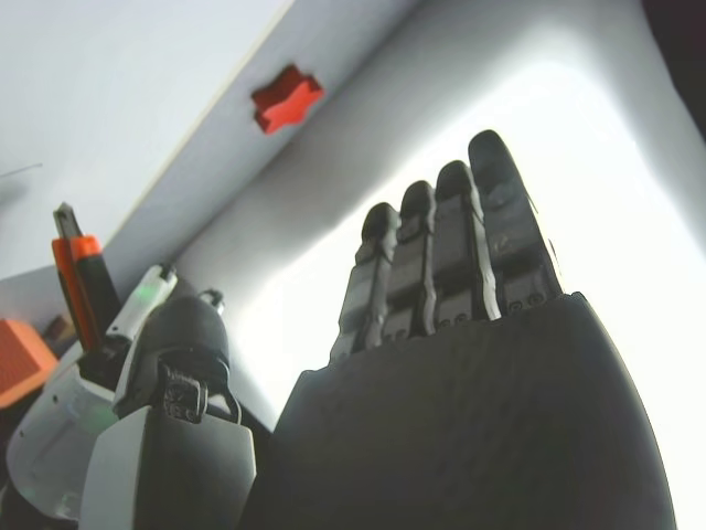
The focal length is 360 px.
**Determine whether the spot at x=600, y=94 is located at a distance greater than 9 inches from the camera.
[A] Yes
[B] No**
[A] Yes

**What's the depth of the spot at x=160, y=226 in this frame?
[A] 15 inches
[B] 10 inches**
[A] 15 inches

**For this image, is the spot at x=125, y=195 less than 8 inches away from the camera?
[A] Yes
[B] No**
[B] No

**How far does the spot at x=224, y=65 lie from the point of view of this shot?
[A] 2 inches
[B] 17 inches
[C] 8 inches
[D] 4 inches**
[C] 8 inches

**Please compute the straight-line distance between the spot at x=20, y=157 and the spot at x=160, y=226.
[A] 16 inches
[B] 8 inches**
[B] 8 inches

**Could you estimate how far the spot at x=586, y=116 is from the camera?
[A] 7 inches
[B] 13 inches**
[B] 13 inches

**Guess how far the spot at x=20, y=157 is from the lens.
[A] 7 inches
[B] 13 inches**
[A] 7 inches

